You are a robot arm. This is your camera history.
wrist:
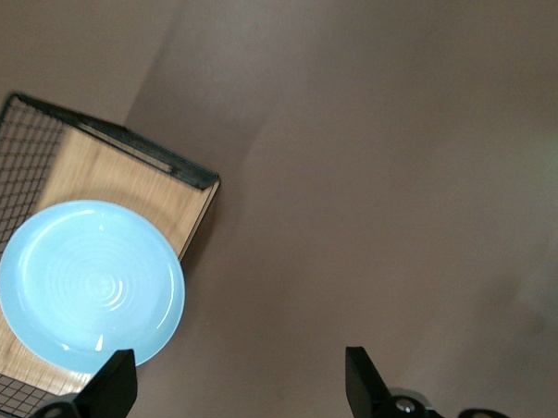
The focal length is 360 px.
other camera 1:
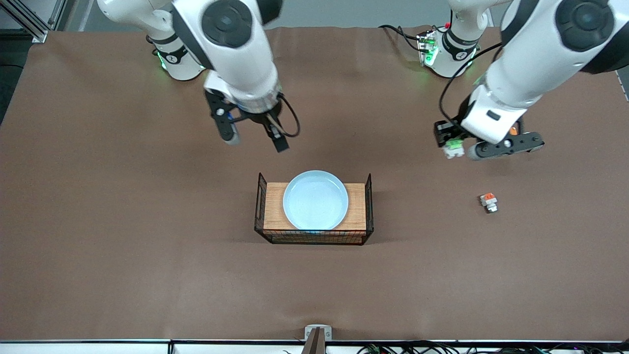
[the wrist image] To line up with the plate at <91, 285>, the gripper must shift left.
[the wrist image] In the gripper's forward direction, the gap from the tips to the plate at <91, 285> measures 8.0 inches.
